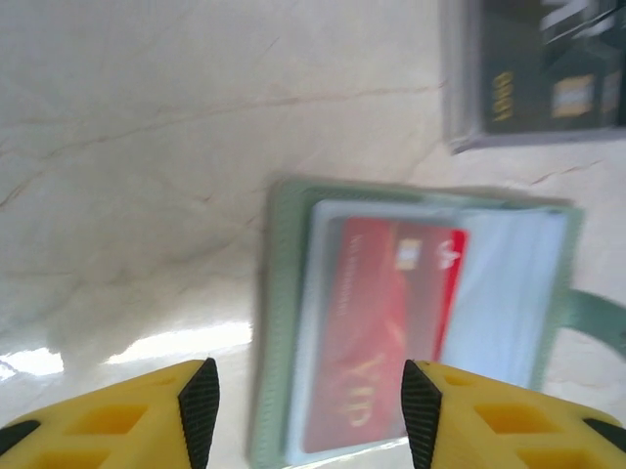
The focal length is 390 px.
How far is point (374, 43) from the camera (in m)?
0.125
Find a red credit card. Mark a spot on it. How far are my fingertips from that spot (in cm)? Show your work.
Where the fingertips would meet: at (310, 380), depth ≈ 9.3 cm
Red credit card: at (396, 277), depth ≈ 13.6 cm
Forward = object depth - fingertip depth = 13.6 - 9.3 = 4.3 cm
Right of the fingertips ≈ 3.1 cm
Down from the fingertips ≈ -2.0 cm
Distance = sqrt(forward^2 + right^2 + down^2) = sqrt(4.3^2 + 3.1^2 + (-2.0)^2) = 5.7 cm
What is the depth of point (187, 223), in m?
0.111
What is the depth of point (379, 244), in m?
0.129
